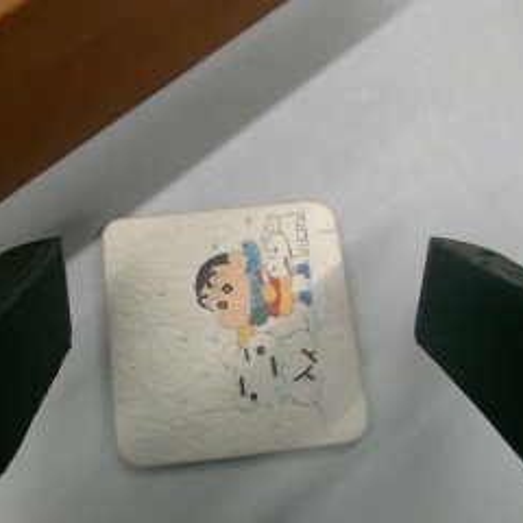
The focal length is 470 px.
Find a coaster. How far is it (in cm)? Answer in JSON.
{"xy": [238, 369], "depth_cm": 10.9}
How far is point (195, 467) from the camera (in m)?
0.110
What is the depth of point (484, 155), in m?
0.128
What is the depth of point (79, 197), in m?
0.121
